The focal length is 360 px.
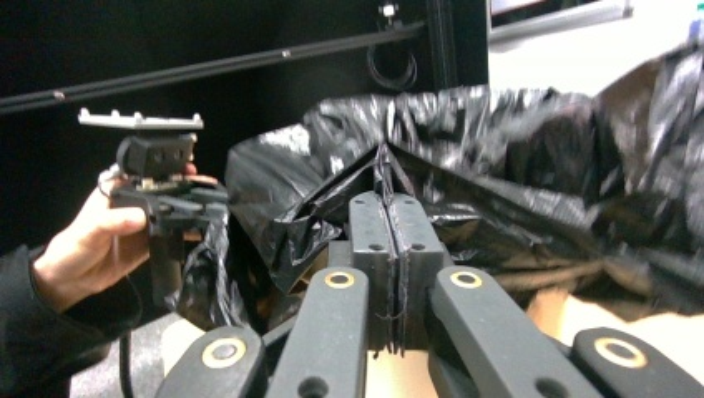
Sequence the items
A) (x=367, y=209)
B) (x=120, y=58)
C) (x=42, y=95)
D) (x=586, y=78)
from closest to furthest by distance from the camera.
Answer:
(x=367, y=209) → (x=42, y=95) → (x=120, y=58) → (x=586, y=78)

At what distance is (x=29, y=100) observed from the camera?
3.410 ft

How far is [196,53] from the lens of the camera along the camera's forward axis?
126.4cm

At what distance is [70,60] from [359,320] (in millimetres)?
1433

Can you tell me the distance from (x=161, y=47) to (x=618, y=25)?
160.3 cm

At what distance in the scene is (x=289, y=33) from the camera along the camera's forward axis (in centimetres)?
139.8

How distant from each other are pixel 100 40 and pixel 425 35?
4.093ft

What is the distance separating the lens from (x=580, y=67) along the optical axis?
4.695ft

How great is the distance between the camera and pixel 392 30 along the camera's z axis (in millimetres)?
1563

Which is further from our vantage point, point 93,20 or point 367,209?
point 93,20

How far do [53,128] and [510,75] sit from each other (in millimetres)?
1823

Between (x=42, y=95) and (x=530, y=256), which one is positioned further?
(x=42, y=95)

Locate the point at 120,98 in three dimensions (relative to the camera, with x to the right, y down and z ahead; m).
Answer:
(-0.758, -0.329, 1.177)

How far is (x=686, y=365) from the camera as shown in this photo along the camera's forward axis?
0.36 metres

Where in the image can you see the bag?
(532,156)

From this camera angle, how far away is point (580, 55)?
141.7 cm

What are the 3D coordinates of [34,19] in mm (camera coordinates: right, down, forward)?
(-926, -526, 1050)

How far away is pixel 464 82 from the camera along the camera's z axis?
5.257 ft
